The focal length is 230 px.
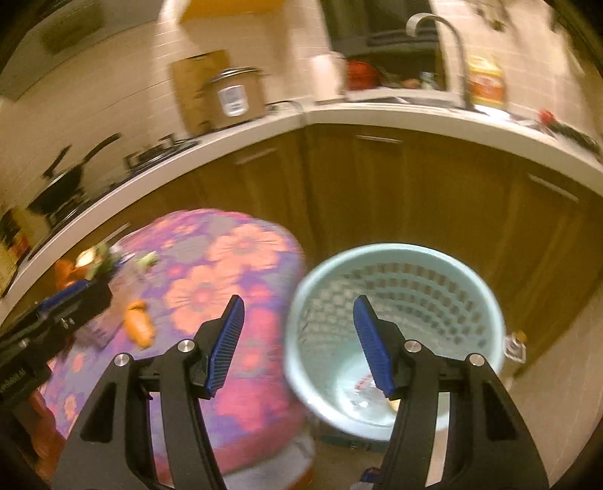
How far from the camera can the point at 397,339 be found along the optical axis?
89 mm

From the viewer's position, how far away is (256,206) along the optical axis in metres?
0.75

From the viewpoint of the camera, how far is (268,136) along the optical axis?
0.66m

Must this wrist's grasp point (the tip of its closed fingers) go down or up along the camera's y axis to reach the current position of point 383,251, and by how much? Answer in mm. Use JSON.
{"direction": "up", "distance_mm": 26}

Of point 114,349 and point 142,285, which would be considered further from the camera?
point 142,285

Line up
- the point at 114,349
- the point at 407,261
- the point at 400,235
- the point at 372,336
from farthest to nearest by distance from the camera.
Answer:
the point at 400,235
the point at 407,261
the point at 114,349
the point at 372,336

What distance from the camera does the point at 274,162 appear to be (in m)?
0.73

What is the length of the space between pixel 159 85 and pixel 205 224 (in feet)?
3.20

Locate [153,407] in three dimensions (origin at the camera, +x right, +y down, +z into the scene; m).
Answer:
(-0.137, 0.152, 0.143)

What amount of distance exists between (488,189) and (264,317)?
1.821 feet

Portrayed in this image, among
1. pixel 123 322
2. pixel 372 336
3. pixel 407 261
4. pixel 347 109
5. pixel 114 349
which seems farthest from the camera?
pixel 347 109

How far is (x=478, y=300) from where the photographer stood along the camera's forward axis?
9.11 inches

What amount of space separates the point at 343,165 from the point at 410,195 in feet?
0.86

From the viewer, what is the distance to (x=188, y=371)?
6.2 centimetres

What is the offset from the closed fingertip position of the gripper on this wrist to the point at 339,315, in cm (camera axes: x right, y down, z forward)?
(6.3, 8.0, 23.9)

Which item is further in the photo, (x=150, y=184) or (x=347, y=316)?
(x=150, y=184)

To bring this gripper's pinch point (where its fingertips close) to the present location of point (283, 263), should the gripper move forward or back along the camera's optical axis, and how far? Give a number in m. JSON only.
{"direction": "forward", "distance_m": 0.154}

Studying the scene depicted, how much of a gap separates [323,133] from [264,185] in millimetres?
281

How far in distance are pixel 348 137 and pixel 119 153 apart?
3.365ft

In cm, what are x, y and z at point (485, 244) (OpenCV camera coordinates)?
(49.6, -0.2, 47.6)

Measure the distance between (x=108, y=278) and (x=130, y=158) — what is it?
682 millimetres

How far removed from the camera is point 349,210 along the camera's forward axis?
2.864 feet

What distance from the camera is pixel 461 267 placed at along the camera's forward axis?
26.7 cm

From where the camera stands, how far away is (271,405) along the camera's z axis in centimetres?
15.5

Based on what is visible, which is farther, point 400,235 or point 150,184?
point 400,235

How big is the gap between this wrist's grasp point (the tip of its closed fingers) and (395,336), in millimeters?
56

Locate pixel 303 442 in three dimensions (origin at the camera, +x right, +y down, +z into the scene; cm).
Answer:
(0.3, 19.6, 16.9)
